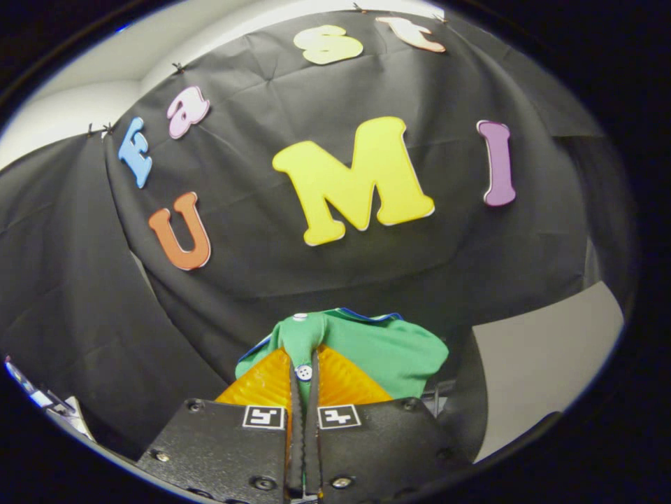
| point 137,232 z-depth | 67 centimeters |
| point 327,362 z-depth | 11 centimeters |
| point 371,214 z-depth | 57 centimeters |
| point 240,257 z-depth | 68 centimeters |
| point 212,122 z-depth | 49 centimeters |
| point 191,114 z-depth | 48 centimeters |
